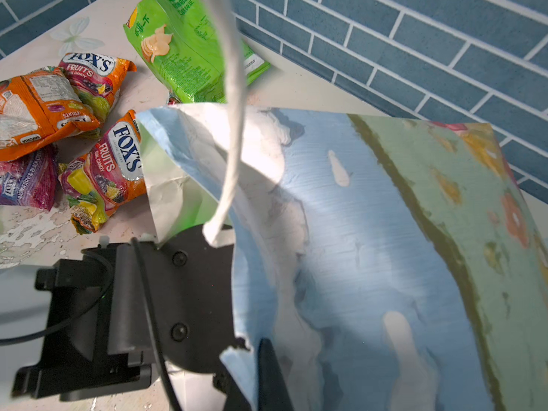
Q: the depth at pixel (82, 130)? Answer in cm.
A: It's 34.1cm away.
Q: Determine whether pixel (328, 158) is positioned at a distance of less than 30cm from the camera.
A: Yep
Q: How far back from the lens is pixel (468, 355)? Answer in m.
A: 0.108m.
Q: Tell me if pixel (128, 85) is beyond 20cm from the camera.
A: Yep
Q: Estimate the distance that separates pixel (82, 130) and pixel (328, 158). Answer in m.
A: approx 0.378m
